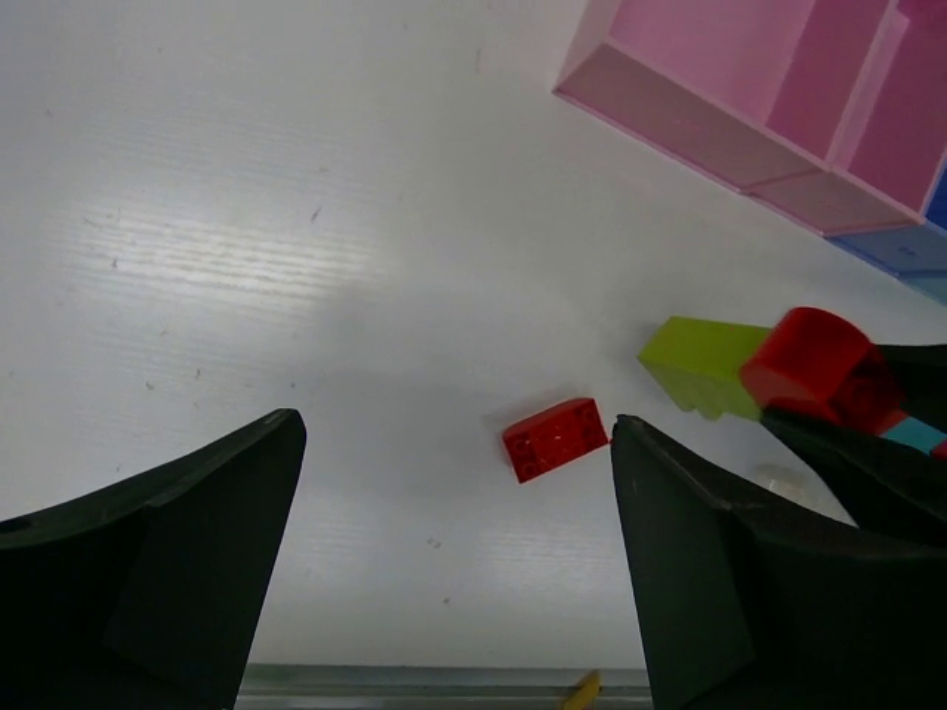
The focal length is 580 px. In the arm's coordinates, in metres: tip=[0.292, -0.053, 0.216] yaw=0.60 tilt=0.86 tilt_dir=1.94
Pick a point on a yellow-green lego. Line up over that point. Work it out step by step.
Yellow-green lego: at (696, 355)
Going straight down, the gripper lands at: (380, 369)
Gap right in the image ≈ 0.140 m
Gap up in the image ≈ 0.012 m
Image right, in the arm's axes = (cos(yaw), sin(yaw)) = (cos(0.60), sin(0.60)) = (0.825, 0.565)
Image up, in the arm's axes = (-sin(yaw), cos(yaw)) = (-0.565, 0.825)
Move = gap right × image right + gap up × image up = 0.140 × (0.825, 0.565) + 0.012 × (-0.565, 0.825) = (0.109, 0.089) m
New position = tip + move = (0.292, -0.053) + (0.109, 0.089) = (0.401, 0.036) m
Distance to move = √(0.109² + 0.089²) = 0.141 m
Lined up before moving (within 0.02 m)? 0.141 ≥ 0.02, so no
